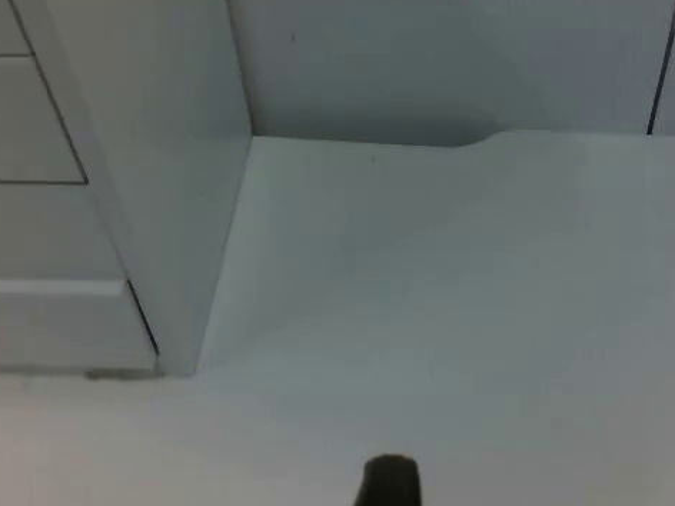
How much distance separates the camera from the spot at pixel 598,336, in m? Answer: 0.576 m from the camera.
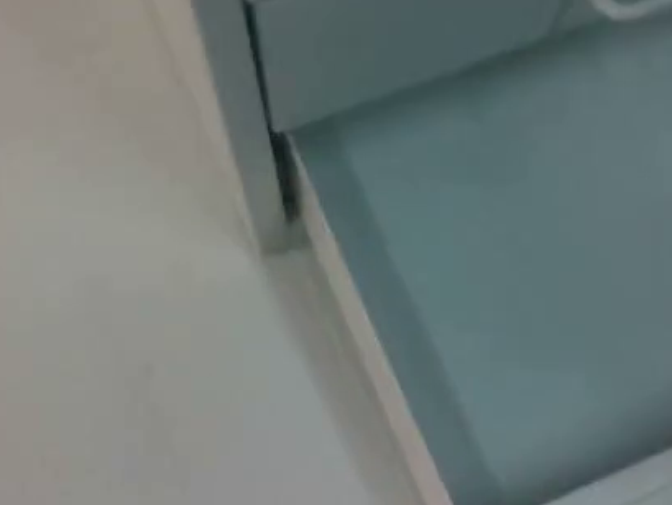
How much distance separates the camera from the spot at pixel 577,321, in m? Answer: 0.446 m from the camera.
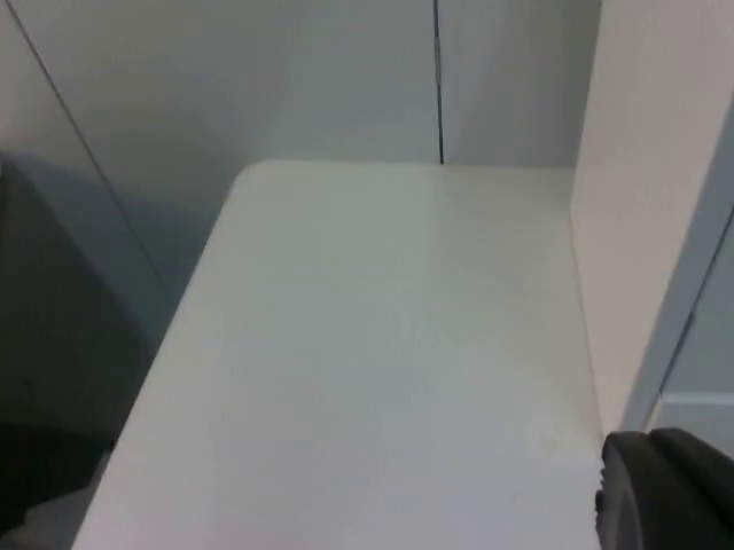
How much distance separates the camera from the spot at pixel 279,130, in m? Answer: 0.714 m from the camera.
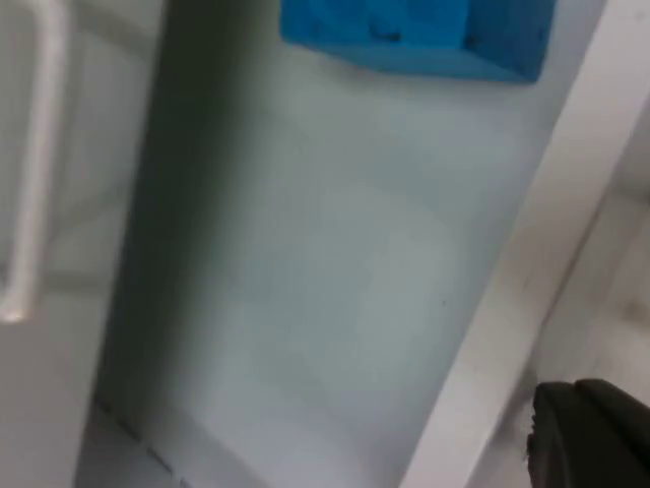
How much distance separates the camera from the spot at pixel 125,216, in m? Answer: 0.164 m from the camera.
